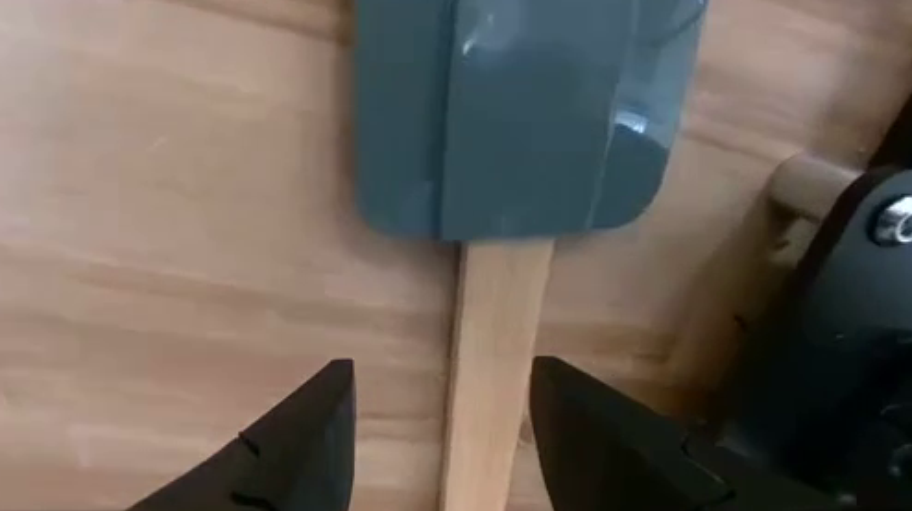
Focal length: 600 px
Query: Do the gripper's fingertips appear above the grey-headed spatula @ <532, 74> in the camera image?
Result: No.
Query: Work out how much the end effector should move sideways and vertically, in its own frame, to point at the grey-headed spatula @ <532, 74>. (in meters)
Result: Move the gripper 0.013 meters right and 0.053 meters up.
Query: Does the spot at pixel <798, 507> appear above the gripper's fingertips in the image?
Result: No.
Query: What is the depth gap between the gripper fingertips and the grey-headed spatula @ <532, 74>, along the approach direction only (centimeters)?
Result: Approx. 1.4 centimeters.
